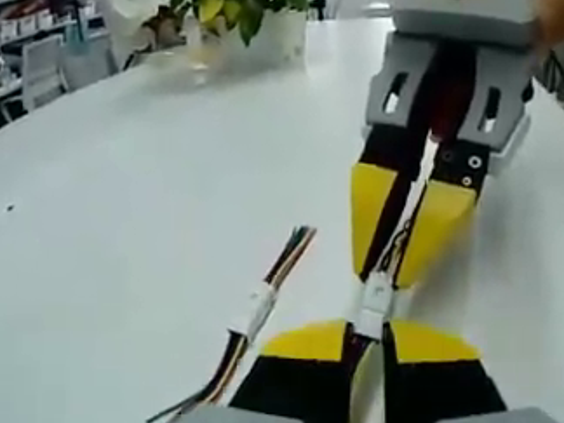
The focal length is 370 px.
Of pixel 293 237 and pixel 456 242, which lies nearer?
pixel 456 242

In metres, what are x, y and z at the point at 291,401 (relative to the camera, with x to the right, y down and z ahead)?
(0.000, 0.040, 0.071)

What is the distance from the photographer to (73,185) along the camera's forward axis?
372 mm

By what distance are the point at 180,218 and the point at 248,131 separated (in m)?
0.177

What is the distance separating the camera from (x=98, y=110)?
679 millimetres

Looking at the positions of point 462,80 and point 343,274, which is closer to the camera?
point 462,80

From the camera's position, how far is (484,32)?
0.469 ft

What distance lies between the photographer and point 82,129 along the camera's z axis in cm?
57.2

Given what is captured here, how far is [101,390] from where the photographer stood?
0.158 meters

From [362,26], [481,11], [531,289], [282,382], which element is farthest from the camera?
[362,26]

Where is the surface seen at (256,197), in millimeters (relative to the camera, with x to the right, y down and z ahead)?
(-20, -11, 294)

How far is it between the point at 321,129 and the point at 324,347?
1.084 ft

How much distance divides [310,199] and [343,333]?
0.179 m

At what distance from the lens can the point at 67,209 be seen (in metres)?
0.325

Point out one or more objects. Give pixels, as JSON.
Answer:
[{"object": "white bench", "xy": [46, 293]}]

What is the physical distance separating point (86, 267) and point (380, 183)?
0.218 meters

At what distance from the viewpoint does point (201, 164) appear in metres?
0.367

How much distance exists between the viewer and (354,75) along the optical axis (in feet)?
1.958
